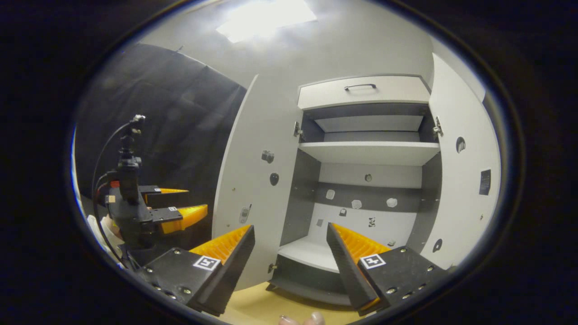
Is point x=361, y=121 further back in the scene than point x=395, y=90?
Yep
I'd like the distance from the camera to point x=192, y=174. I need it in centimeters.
64.1
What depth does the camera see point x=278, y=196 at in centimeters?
43.9
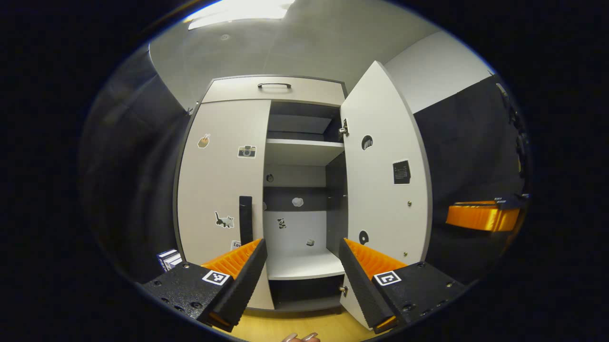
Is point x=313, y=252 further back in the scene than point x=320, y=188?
Nope
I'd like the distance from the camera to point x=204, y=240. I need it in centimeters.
30.0
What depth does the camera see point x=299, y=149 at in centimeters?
48.0
